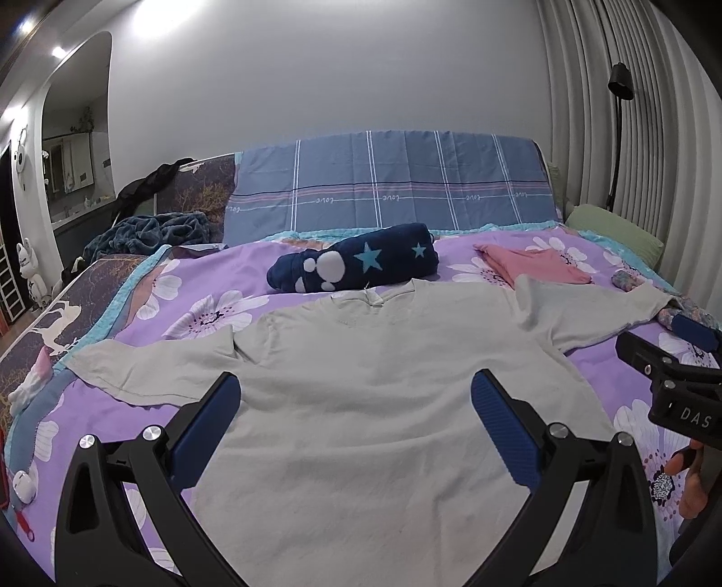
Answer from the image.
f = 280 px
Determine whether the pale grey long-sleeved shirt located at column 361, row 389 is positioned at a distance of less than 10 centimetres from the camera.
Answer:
No.
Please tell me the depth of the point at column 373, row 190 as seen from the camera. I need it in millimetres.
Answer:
1024 millimetres.
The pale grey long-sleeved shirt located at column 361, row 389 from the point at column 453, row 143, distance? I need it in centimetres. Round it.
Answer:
119 centimetres.
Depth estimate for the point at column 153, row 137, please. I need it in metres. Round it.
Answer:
1.08 metres.
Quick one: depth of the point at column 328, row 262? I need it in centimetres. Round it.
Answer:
55 centimetres.
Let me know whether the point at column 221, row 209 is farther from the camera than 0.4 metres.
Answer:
Yes.
